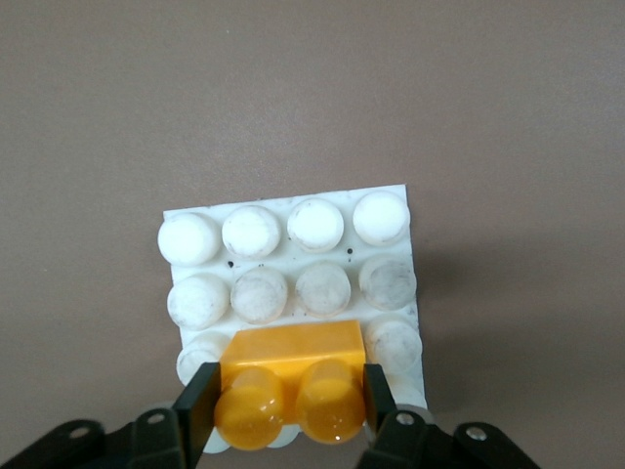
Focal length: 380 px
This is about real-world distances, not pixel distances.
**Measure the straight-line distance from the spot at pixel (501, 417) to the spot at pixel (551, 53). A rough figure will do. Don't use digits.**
Twenty centimetres.

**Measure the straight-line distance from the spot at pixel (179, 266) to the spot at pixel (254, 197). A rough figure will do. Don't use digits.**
Five centimetres.

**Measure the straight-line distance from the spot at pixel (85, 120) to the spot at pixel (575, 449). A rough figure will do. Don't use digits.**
Thirty-two centimetres.

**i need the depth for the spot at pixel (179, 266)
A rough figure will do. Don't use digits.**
Nineteen centimetres.

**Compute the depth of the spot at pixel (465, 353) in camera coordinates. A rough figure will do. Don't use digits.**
Twenty-one centimetres.

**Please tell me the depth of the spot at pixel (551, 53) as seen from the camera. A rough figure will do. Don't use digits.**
Nineteen centimetres.

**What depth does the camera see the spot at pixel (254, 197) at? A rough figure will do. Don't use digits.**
Twenty centimetres.

